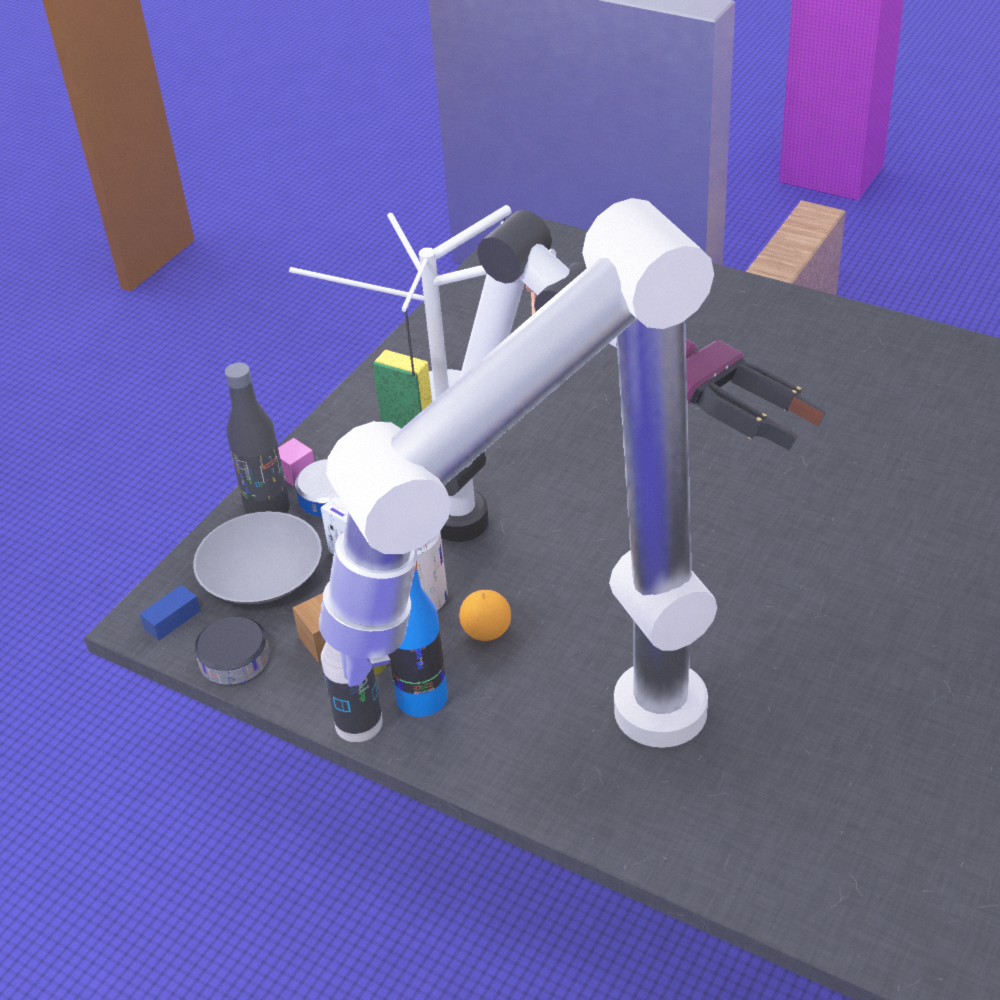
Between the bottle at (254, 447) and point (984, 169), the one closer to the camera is the bottle at (254, 447).
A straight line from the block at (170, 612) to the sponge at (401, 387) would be 0.41 metres long.
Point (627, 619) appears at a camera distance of 1.85 metres.
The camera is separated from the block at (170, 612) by 1.87 metres.
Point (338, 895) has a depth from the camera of 2.39 metres.
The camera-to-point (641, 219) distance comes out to 1.30 metres.
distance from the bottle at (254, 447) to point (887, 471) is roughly 0.82 metres
